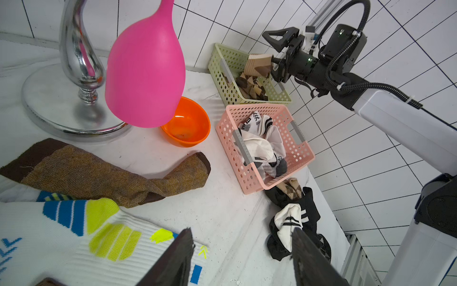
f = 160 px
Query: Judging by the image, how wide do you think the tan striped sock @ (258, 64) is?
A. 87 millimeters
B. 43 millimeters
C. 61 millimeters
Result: A
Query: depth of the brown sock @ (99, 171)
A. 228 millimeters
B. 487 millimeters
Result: A
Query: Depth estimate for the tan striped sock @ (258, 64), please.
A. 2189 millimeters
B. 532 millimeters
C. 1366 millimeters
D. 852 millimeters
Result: B
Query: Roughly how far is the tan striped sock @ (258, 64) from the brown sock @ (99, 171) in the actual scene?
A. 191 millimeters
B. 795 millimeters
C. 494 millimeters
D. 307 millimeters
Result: C
